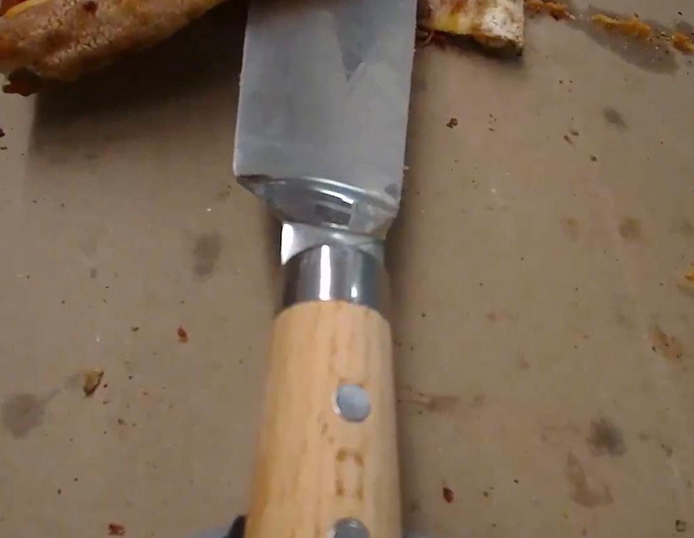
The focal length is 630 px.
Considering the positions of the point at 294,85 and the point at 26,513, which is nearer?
the point at 26,513

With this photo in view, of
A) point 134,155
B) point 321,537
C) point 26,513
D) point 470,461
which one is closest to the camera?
point 321,537

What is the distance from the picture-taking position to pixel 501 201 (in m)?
0.20

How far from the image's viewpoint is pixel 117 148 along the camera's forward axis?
0.600 ft

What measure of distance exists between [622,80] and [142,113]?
18.3 centimetres

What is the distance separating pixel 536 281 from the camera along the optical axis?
0.616 ft

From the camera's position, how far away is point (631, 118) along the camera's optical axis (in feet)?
0.79

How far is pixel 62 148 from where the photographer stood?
0.18 m

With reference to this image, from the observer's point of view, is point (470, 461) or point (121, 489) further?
point (470, 461)

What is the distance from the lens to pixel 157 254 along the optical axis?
16.7 centimetres

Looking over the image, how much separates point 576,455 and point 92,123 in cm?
16.7

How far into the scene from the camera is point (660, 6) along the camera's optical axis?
292mm

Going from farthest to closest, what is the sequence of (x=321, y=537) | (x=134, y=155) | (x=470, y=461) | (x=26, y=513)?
1. (x=134, y=155)
2. (x=470, y=461)
3. (x=26, y=513)
4. (x=321, y=537)

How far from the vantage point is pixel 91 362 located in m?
0.15

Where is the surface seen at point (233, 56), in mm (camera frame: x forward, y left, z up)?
(211, 37, 71)

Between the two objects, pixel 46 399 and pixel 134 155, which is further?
pixel 134 155

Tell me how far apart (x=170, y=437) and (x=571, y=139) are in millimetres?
169

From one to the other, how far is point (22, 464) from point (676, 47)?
29.6cm

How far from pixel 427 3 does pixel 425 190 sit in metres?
0.08

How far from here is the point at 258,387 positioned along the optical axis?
152 millimetres

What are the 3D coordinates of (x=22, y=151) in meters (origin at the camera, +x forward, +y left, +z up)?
(0.176, 0.093, 0.035)

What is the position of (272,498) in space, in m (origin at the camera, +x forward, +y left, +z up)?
(0.099, 0.012, -0.037)

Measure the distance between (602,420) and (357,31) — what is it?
0.12 metres
